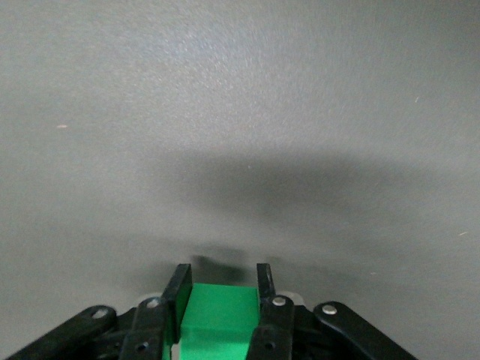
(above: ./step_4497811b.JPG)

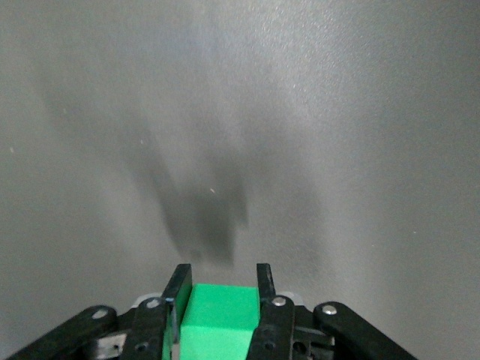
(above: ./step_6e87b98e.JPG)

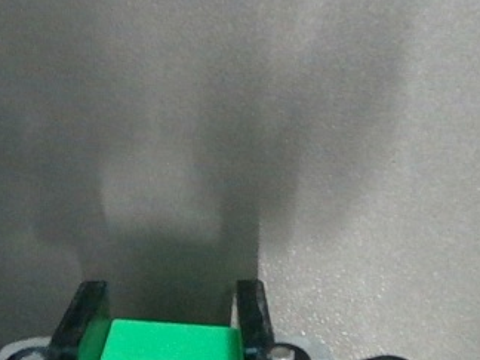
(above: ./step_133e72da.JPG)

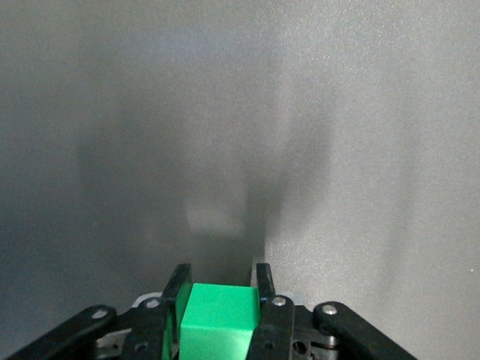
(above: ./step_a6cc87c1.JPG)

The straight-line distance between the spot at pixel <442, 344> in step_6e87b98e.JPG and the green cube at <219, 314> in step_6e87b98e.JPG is 7 inches.
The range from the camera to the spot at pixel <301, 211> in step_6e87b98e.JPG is 7 inches.
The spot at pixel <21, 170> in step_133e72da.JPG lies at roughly 6 inches from the camera.
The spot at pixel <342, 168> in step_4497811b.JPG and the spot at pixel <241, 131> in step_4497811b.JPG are 2 inches apart.
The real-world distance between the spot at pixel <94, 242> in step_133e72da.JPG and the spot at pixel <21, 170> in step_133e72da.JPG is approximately 1 inch.
